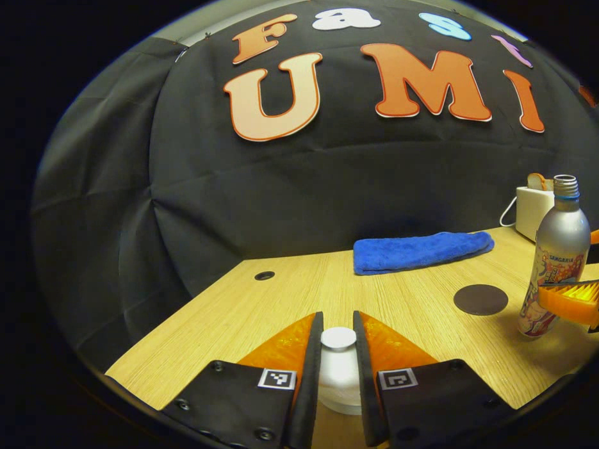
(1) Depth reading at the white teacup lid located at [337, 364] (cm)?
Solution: 8.3 cm.
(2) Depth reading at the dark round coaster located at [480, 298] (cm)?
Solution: 21.0 cm.
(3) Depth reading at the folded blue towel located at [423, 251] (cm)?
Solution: 41.8 cm.
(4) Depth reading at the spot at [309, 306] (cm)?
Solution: 35.3 cm.
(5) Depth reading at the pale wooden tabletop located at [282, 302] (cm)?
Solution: 38.2 cm.
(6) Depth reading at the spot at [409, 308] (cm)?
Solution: 27.1 cm.
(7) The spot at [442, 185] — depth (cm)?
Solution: 45.1 cm.
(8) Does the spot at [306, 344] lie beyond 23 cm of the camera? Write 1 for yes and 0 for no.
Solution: 0
